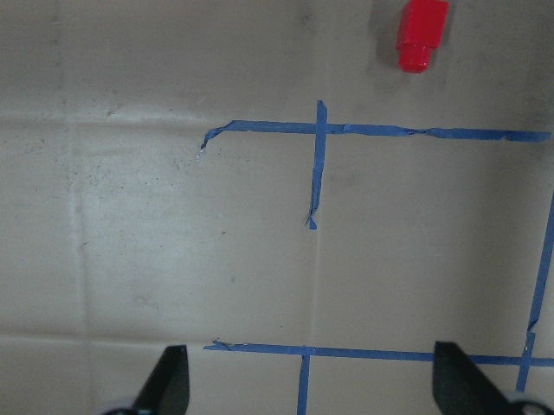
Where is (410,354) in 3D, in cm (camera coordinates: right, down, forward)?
(14.5, 16.1, 44.1)

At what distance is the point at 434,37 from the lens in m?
0.341

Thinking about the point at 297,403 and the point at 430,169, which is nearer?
the point at 430,169

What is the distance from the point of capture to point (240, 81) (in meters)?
0.386

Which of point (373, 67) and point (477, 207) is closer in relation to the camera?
point (373, 67)

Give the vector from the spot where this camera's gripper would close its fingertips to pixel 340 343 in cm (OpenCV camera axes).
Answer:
(5.6, 9.2, 28.2)

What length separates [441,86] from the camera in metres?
0.381

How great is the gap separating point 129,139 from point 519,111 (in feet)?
1.247

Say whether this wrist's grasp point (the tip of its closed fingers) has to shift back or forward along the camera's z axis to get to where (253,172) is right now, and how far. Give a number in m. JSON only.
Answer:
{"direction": "forward", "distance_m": 0.244}

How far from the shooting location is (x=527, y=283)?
42.0cm

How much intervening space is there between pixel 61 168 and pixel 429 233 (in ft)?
1.251

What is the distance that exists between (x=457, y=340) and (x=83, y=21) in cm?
50.0

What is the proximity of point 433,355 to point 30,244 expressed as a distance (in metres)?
0.452

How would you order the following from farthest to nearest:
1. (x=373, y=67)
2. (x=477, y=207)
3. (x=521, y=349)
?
(x=521, y=349) > (x=477, y=207) > (x=373, y=67)

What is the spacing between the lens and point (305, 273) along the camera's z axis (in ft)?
1.396

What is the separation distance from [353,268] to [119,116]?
0.282m

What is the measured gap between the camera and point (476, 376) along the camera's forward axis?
11.8cm

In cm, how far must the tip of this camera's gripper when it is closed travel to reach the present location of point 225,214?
26.8

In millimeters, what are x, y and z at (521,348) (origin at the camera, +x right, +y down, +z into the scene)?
(265, 154, 436)

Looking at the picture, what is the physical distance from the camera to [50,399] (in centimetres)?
47.0

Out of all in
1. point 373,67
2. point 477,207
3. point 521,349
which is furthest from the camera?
point 521,349

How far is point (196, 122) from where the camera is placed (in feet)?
1.297

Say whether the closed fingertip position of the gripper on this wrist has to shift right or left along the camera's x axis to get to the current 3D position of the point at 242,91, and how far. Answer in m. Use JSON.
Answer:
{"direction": "left", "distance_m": 0.046}

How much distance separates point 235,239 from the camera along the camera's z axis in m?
0.420

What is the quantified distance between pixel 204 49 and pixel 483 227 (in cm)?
32.7

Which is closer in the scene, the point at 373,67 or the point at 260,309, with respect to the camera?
the point at 373,67

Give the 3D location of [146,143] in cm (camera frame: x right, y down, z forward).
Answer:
(-13.2, -6.4, 40.2)
